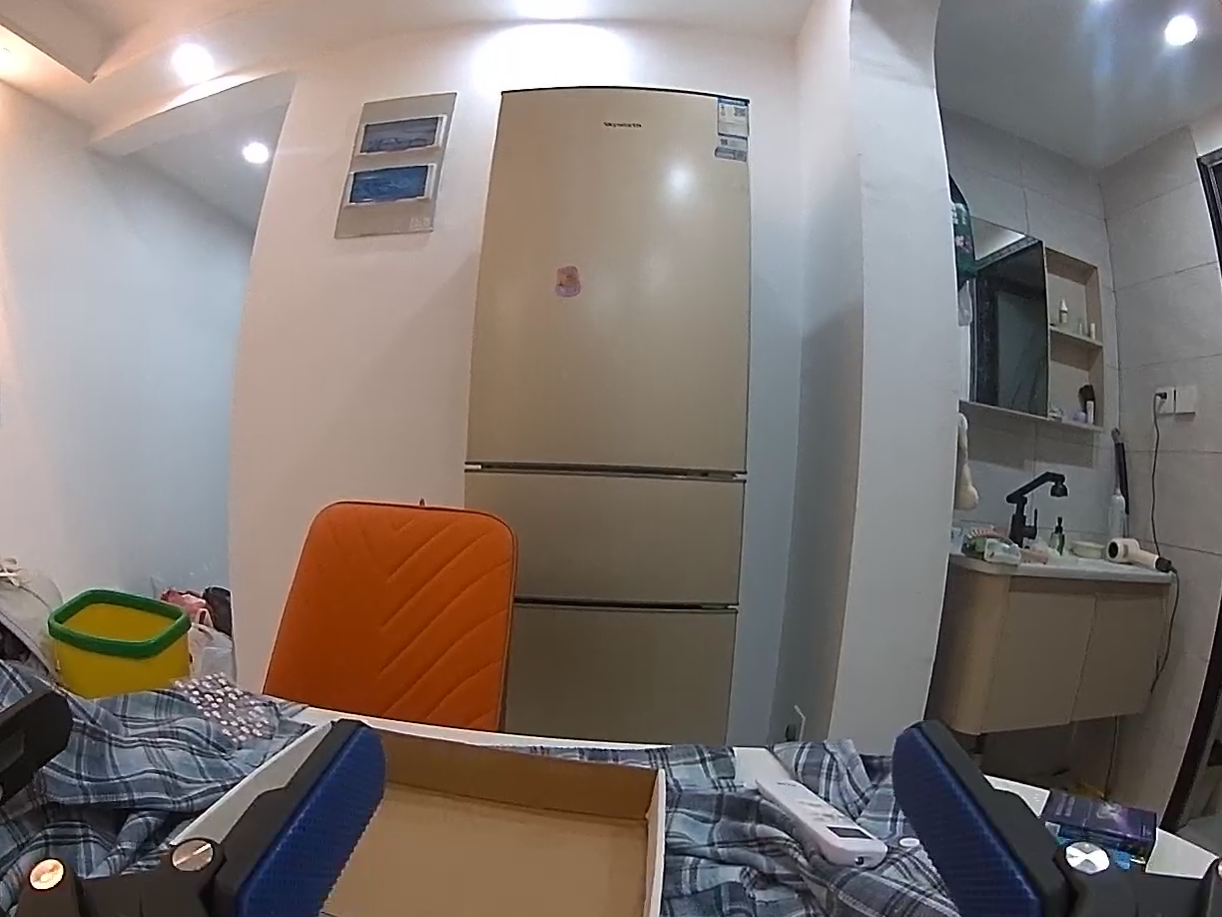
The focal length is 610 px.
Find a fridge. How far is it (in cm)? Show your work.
Location: (615, 258)
Edge pixels: (470, 409), (746, 419)
Apparent size = sqrt((746 - 470)**2 + (419 - 409)**2) = 276 px
Real size ~ 51.1 cm
Depth = focal length * real size / apparent size = 610 * 51.1 / 276 = 112.9 cm
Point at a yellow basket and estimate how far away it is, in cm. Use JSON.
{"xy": [116, 641], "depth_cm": 35.5}
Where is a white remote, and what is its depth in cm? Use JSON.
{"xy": [831, 831], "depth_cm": 31.7}
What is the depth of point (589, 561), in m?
1.126
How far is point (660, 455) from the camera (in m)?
1.107
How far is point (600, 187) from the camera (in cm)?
104.1
